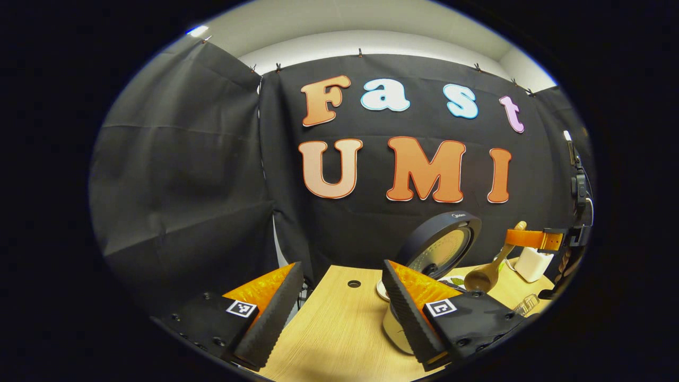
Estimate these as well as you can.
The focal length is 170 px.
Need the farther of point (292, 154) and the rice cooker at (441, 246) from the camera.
Point (292, 154)
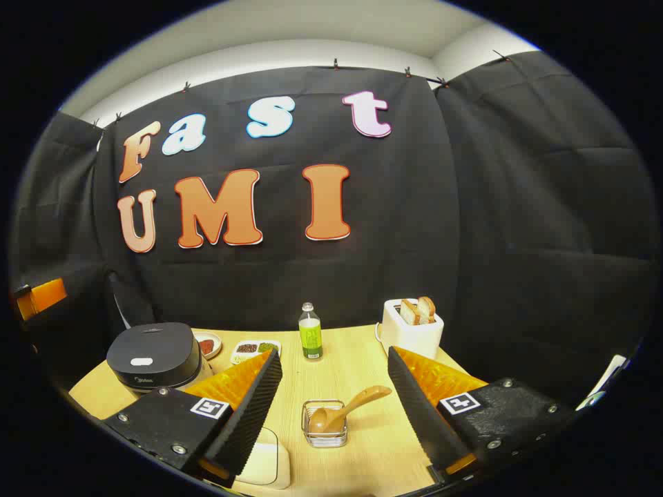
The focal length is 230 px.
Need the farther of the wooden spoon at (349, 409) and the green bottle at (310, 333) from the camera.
The green bottle
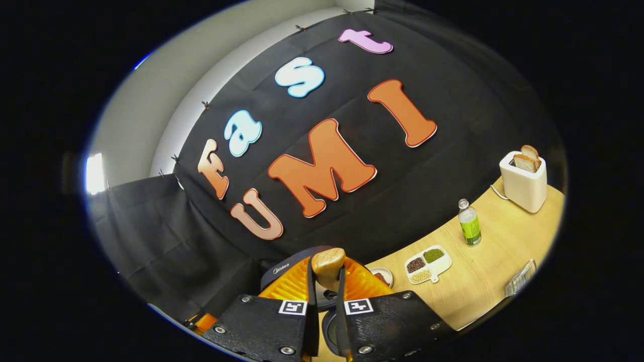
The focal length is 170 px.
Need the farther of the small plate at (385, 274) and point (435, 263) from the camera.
The small plate at (385, 274)
